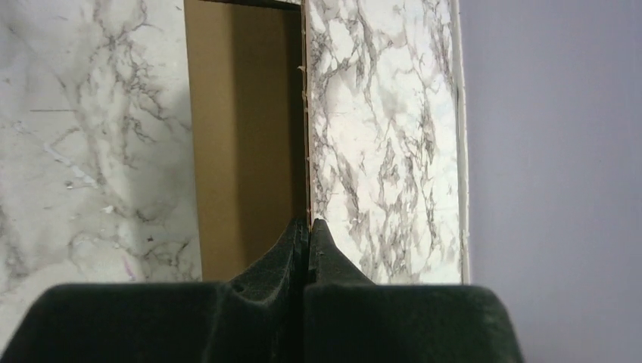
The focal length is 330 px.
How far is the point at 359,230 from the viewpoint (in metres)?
0.464

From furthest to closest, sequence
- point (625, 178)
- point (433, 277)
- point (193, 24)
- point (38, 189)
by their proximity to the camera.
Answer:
1. point (433, 277)
2. point (625, 178)
3. point (38, 189)
4. point (193, 24)

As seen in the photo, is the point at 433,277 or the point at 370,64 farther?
the point at 433,277

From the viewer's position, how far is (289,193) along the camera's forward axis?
0.182 m

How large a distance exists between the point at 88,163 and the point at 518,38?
0.621m

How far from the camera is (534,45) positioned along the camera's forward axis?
51.1 cm

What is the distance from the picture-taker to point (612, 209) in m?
0.432

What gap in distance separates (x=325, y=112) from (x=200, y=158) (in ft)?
0.908

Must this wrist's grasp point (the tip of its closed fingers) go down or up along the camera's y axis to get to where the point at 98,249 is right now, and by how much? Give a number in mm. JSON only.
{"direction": "down", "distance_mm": 42}

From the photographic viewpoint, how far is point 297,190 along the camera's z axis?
0.594ft

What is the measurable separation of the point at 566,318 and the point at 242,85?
567mm

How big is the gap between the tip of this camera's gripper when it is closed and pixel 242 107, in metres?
0.076

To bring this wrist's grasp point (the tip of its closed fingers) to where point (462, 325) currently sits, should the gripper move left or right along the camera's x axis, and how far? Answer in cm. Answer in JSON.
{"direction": "right", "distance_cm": 1.8}

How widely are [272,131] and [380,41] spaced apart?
386 millimetres

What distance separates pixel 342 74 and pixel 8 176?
371 mm

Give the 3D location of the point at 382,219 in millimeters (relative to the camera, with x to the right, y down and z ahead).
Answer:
(88, 54, 487)

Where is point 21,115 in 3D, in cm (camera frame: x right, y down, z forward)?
(-25.3, -5.7, 27.3)

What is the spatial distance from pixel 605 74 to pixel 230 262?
0.531 meters

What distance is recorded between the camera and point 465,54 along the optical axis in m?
0.612

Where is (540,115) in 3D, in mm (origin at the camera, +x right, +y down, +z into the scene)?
(338, -106, 507)

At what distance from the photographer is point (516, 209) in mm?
542

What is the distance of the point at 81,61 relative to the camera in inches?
11.64

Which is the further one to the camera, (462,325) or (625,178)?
(625,178)

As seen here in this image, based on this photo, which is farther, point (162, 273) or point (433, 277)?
point (433, 277)

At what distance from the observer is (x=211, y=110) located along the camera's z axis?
17.8 cm

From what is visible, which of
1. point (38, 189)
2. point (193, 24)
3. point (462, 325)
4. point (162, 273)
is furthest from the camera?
point (162, 273)

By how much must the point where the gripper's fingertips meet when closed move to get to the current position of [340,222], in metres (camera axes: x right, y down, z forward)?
(0.028, 0.034, 0.297)
